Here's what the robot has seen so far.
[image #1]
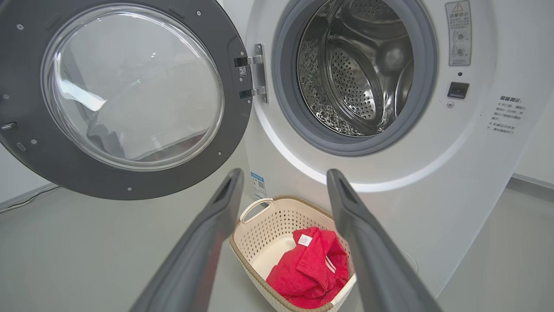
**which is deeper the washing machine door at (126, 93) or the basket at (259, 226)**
the basket

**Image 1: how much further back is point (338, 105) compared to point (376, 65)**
146 mm

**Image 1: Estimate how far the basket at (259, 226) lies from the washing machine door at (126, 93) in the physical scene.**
406 mm

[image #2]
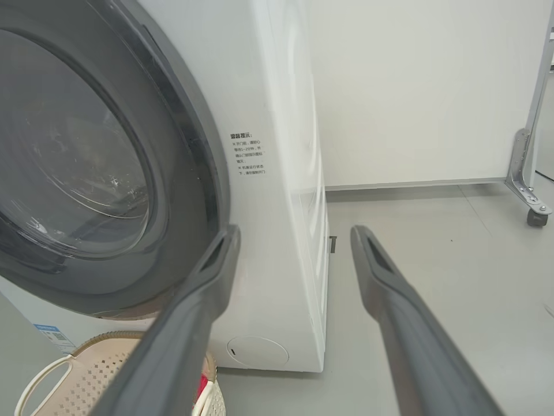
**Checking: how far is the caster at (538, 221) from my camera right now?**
717 mm

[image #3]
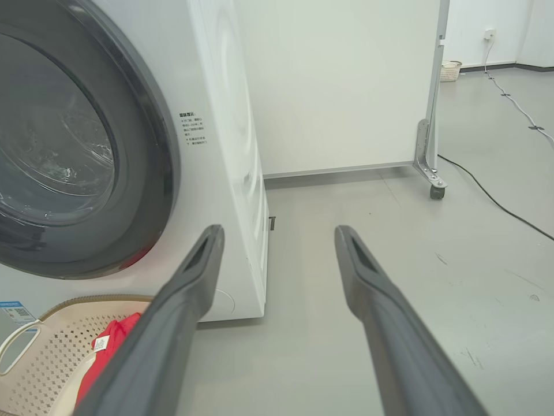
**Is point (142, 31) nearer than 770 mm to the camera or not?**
yes

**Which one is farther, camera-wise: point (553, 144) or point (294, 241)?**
point (553, 144)

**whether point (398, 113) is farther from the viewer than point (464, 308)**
yes

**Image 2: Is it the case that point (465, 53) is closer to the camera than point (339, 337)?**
no

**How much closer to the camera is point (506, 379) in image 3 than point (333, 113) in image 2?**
376 mm

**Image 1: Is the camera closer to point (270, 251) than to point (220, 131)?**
no

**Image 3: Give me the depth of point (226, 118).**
418 mm

